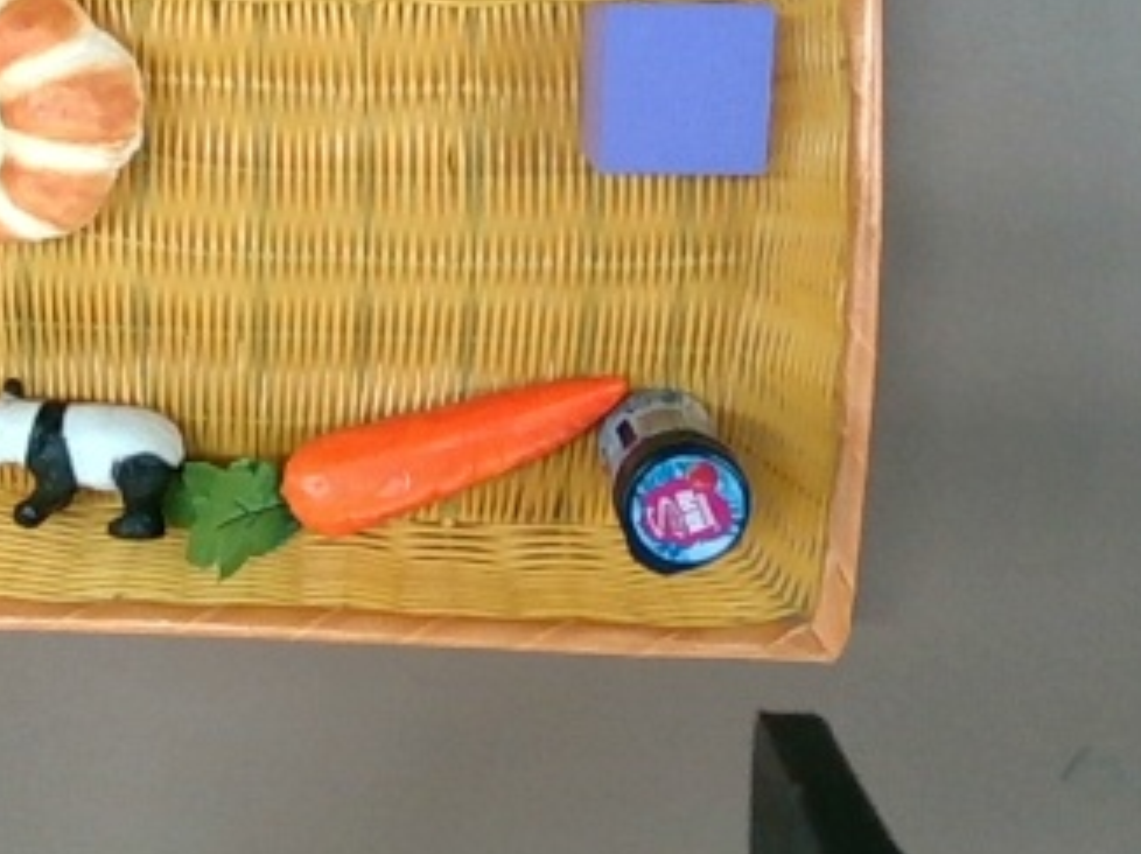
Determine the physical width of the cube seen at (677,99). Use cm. 6.7 centimetres
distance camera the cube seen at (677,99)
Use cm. 48.3 centimetres
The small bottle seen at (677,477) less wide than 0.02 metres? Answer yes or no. no
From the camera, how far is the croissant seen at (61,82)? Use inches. 19.6 inches
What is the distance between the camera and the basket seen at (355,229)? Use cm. 55.5 centimetres
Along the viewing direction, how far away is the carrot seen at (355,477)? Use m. 0.536 metres
